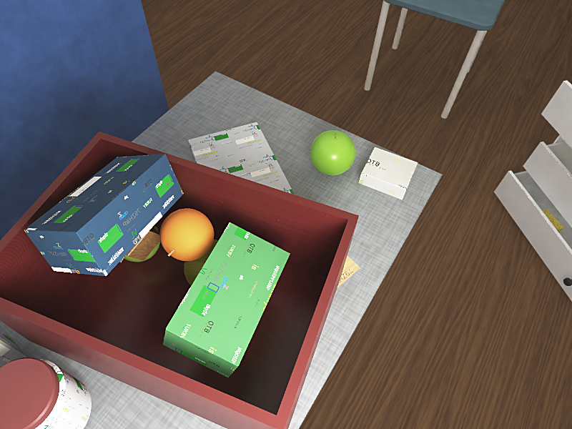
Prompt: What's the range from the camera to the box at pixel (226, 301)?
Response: 49.7 cm

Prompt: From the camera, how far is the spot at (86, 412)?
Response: 53.7 cm

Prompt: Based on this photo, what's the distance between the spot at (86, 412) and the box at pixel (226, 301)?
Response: 23.7 cm

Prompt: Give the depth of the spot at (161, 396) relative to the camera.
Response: 53.6 cm

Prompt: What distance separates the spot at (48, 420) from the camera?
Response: 46.3 cm

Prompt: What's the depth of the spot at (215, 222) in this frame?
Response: 66.3 cm

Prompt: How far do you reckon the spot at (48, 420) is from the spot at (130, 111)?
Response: 78.9 cm

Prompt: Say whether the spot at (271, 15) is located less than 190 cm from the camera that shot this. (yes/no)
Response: No

